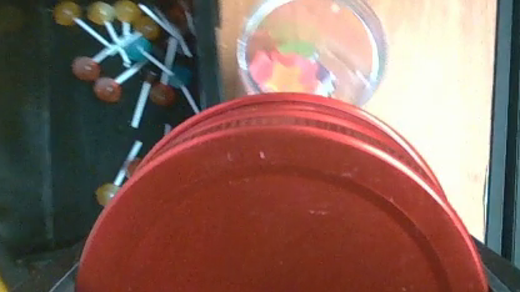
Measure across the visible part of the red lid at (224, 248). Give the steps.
Actual span ≈ 5.7 cm
Edges: (85, 248), (473, 248)
Span in the image = 473 - 85 = 388 px
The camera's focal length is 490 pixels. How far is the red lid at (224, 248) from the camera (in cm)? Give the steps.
Distance from the camera = focal length × actual span / span in the image = 490 × 5.7 / 388 = 7.2 cm
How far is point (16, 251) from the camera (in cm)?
23.6
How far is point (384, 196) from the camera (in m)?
0.07
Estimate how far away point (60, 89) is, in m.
0.30
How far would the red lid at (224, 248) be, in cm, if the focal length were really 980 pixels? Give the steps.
Distance from the camera = focal length × actual span / span in the image = 980 × 5.7 / 388 = 14.4 cm
